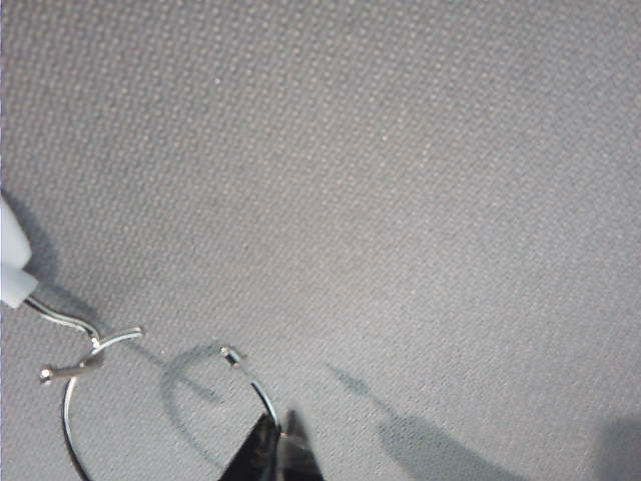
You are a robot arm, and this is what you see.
In camera coordinates, the spot at pixel <608, 38> has a depth of 118 mm.
The picture puts the spot at pixel <195, 430> at a depth of 148 mm.
The scene depth at the spot at pixel <37, 462> is 148 mm.
